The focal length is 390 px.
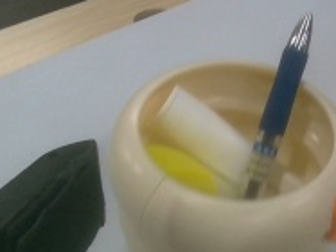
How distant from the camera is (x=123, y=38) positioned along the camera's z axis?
14.81 inches

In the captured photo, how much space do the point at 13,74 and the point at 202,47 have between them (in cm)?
16.0

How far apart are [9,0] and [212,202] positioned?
1.913 m

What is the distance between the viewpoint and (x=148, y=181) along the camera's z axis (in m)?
0.136

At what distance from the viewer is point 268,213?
0.124 meters

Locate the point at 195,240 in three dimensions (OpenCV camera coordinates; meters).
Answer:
(0.009, 0.038, 0.130)

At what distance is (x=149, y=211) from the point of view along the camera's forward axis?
0.439 feet

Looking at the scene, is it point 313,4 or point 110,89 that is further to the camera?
point 313,4

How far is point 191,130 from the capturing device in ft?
0.571

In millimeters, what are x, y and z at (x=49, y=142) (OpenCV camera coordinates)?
(-79, 12, 283)

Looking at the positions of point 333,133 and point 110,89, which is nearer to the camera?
point 333,133

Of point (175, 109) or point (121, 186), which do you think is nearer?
point (121, 186)

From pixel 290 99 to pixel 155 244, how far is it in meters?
0.082

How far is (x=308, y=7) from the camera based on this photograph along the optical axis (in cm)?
42.0

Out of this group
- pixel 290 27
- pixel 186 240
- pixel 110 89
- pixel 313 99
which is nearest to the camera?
pixel 186 240

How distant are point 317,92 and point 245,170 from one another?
1.86 inches

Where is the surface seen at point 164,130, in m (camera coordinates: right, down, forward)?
(-0.001, 0.002, 0.175)

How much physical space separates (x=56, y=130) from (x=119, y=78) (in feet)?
0.233

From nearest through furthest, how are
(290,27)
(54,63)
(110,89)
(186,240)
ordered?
(186,240), (110,89), (54,63), (290,27)

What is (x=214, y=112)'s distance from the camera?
19.3 cm

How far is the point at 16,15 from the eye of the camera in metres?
1.739

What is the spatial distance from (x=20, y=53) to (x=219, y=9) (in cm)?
20.3

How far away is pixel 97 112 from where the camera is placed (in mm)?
304
